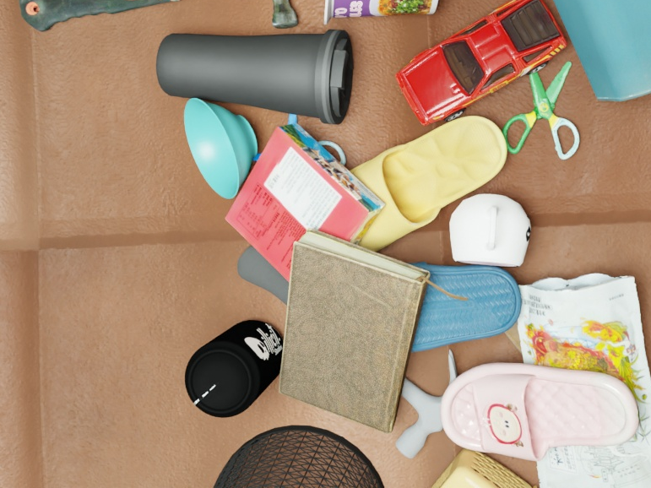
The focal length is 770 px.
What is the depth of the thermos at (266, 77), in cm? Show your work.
Edges: (157, 75), (352, 75)
Physical span across the line of sight ~ 22.2 cm
Span in the image = 352 - 157 = 195 px
Depth = focal length * physical span / span in the image = 770 * 22.2 / 195 = 87.7 cm
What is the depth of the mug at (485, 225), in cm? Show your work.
Edges: (449, 230), (531, 230)
Physical span across the line of sight ~ 9.0 cm
Span in the image = 531 - 449 = 82 px
Depth = focal length * physical span / span in the image = 770 * 9.0 / 82 = 84.5 cm
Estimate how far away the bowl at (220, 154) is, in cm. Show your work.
Edges: (220, 105), (220, 197)
Physical span across the line of sight ~ 10.6 cm
Span in the image = 197 - 105 = 92 px
Depth = focal length * physical span / span in the image = 770 * 10.6 / 92 = 88.7 cm
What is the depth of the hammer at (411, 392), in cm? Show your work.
Edges: (245, 248), (424, 444)
Physical span across the line of sight ~ 31.3 cm
Span in the image = sqrt((424 - 245)**2 + (444 - 248)**2) = 265 px
Depth = focal length * physical span / span in the image = 770 * 31.3 / 265 = 90.9 cm
